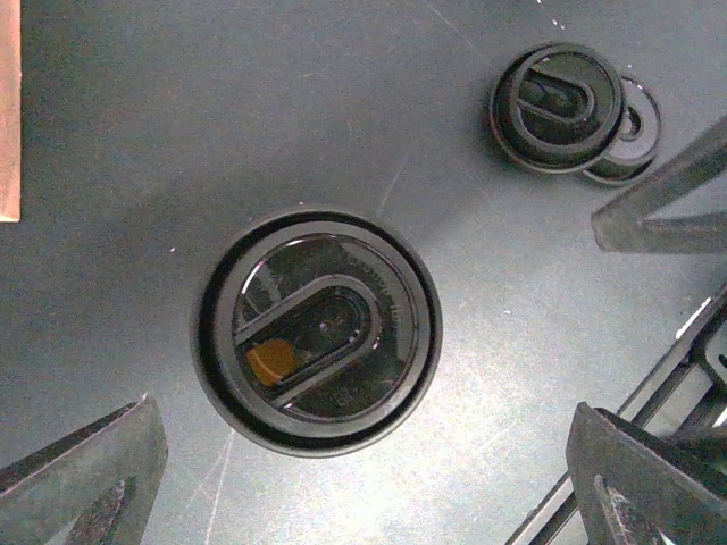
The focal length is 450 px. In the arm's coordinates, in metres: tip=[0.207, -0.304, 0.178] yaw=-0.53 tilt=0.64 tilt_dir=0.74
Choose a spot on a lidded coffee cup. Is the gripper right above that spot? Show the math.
Lidded coffee cup: pixel (318, 329)
Spot straight below the gripper: (334, 403)
Offset right in the picture ≈ -0.006 m
Offset up in the picture ≈ 0.023 m
Picture right, in the arm's axes = (cos(yaw), sin(yaw)) = (cos(-0.53), sin(-0.53)) = (0.863, -0.506)
Picture up, in the arm's axes = (-sin(yaw), cos(yaw)) = (0.506, 0.863)
Move = offset right × picture right + offset up × picture up = -0.006 × (0.863, -0.506) + 0.023 × (0.506, 0.863) = (0.006, 0.023) m
Goal = tip + move = (0.207, -0.304) + (0.006, 0.023) = (0.213, -0.281) m
Distance to move = √(0.006² + 0.023²) = 0.024 m
Lined up (within 0.02 m)? 0.024 ≥ 0.02, so no
